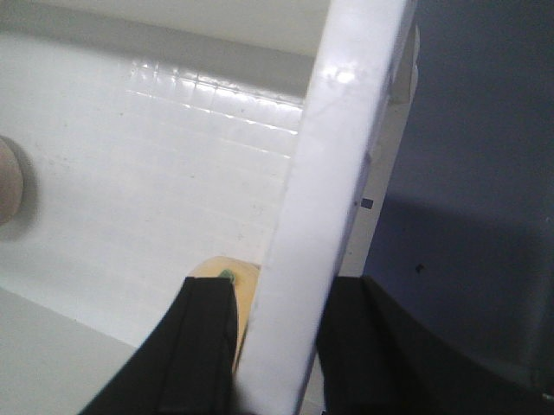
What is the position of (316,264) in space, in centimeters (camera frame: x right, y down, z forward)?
(0.8, 1.4, 8.8)

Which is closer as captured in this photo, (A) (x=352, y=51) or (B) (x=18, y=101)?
(A) (x=352, y=51)

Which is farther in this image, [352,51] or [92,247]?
[92,247]

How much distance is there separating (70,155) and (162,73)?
11.1 cm

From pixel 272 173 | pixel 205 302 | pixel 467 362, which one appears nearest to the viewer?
pixel 467 362

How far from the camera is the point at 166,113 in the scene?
0.348m

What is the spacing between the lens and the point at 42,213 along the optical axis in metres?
0.385

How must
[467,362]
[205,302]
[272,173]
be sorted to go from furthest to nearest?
[272,173], [205,302], [467,362]

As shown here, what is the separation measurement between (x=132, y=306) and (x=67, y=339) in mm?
54

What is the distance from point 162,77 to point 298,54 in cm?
11.5

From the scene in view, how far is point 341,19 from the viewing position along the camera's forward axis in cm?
8.6

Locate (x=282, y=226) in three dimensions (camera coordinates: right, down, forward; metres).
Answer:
(0.001, 0.007, 0.089)

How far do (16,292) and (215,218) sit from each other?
0.204 m

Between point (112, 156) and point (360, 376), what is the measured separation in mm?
329

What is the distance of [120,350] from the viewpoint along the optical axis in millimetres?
341

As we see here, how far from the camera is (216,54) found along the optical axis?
0.329 metres

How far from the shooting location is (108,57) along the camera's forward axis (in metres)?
0.359

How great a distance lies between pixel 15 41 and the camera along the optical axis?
38.3 cm

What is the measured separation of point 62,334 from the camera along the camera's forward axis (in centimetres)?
35.4

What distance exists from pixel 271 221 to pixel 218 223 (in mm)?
46

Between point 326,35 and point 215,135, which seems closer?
point 326,35

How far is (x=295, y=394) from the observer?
0.292 feet

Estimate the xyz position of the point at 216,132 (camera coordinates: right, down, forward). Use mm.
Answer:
(-47, -48, 335)
